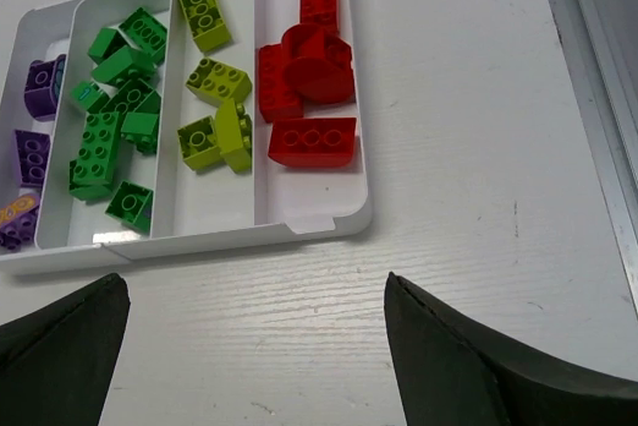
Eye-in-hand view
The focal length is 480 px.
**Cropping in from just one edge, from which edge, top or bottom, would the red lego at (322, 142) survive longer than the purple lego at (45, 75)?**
top

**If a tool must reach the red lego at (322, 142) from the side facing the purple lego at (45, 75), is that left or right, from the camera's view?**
left

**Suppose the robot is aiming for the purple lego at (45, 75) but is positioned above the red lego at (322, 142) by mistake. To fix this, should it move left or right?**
left

